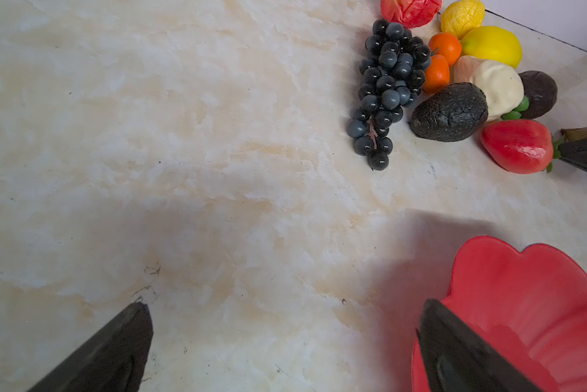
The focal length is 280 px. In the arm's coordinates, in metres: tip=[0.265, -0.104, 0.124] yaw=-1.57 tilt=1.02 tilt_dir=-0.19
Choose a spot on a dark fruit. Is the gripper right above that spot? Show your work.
Dark fruit: pixel (363, 144)
Spot straight below the gripper: (230, 325)
Error right in the picture ≈ 0.114 m
Error up in the picture ≈ 0.144 m
Picture right, in the arm's axes = (cos(yaw), sin(yaw)) = (cos(-1.57), sin(-1.57)) = (0.001, -1.000)
Picture up, in the arm's axes = (-sin(yaw), cos(yaw)) = (1.000, 0.001)
Move = error right · picture right + error up · picture up = 0.114 · (0.001, -1.000) + 0.144 · (1.000, 0.001) = (0.144, -0.114) m
New position = tip + move = (0.265, -0.104) + (0.144, -0.114) = (0.409, -0.218) m
Length of the move = √(0.144² + (-0.114)²) = 0.184 m
Lined up (within 0.02 m)? 0.184 ≥ 0.02, so no
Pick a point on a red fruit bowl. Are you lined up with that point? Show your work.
Red fruit bowl: pixel (527, 298)
Spot straight below the gripper: (230, 325)
Error right in the picture ≈ 0.254 m
Error up in the picture ≈ 0.020 m
Picture right, in the arm's axes = (cos(yaw), sin(yaw)) = (cos(-1.57), sin(-1.57)) = (0.001, -1.000)
Picture up, in the arm's axes = (-sin(yaw), cos(yaw)) = (1.000, 0.001)
Move = error right · picture right + error up · picture up = 0.254 · (0.001, -1.000) + 0.020 · (1.000, 0.001) = (0.020, -0.254) m
New position = tip + move = (0.265, -0.104) + (0.020, -0.254) = (0.285, -0.358) m
Length of the move = √(0.020² + (-0.254)²) = 0.255 m
Lined up (within 0.02 m)? 0.255 ≥ 0.02, so no
